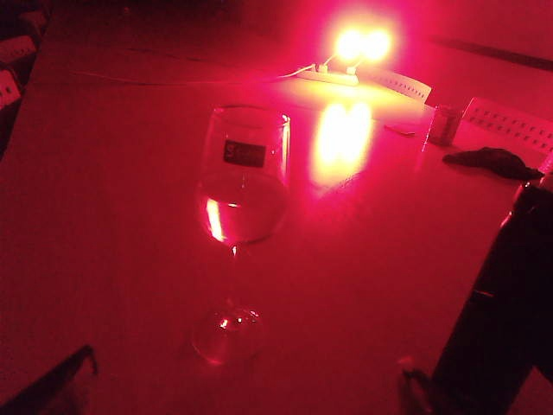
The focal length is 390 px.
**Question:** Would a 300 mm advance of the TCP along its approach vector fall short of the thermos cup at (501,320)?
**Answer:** no

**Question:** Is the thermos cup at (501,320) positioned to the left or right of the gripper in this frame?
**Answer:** right

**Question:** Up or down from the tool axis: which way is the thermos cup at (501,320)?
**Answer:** down

